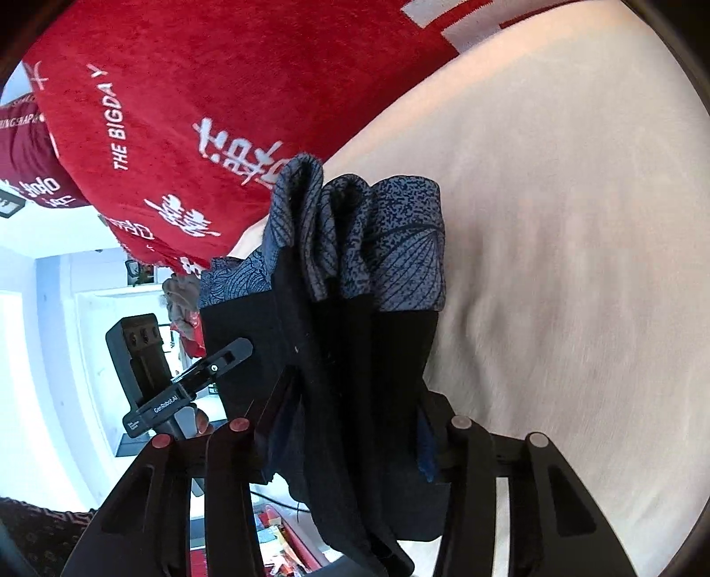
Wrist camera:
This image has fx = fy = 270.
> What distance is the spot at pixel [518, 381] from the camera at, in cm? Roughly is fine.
That's 9 cm.
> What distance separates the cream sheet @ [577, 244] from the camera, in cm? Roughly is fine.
Its depth is about 7 cm.
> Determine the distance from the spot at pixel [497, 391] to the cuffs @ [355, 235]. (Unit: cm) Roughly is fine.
Best guess: 9 cm.
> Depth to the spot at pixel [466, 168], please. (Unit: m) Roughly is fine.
That's 0.12 m.
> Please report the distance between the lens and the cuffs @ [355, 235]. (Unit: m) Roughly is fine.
0.09 m.
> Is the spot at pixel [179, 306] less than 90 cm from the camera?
No
